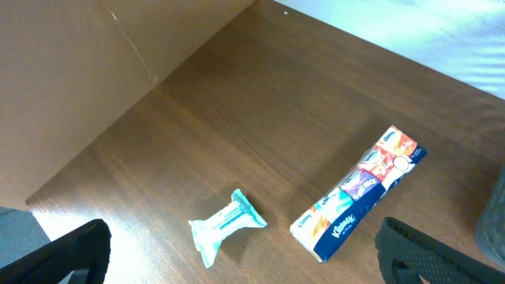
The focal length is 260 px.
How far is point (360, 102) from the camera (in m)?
0.56
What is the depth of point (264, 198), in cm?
49.3
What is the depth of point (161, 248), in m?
0.47
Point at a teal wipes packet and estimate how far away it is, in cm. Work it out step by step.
Pixel: (237, 216)
Edges: (196, 246), (251, 205)
Span in the image = √((251 − 196)² + (246 − 205)²) = 69 px
True span ≈ 11.5 cm
Distance = focal length × true span ÷ span in the image = 260 × 11.5 ÷ 69 = 43.3 cm
